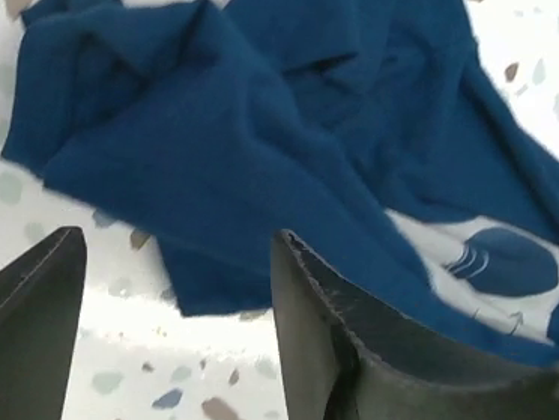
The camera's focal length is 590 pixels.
> Estimate the straight-line distance from the gripper tips to the navy cloth located at [316, 104]. Use centimeters. Round it.
18 centimeters
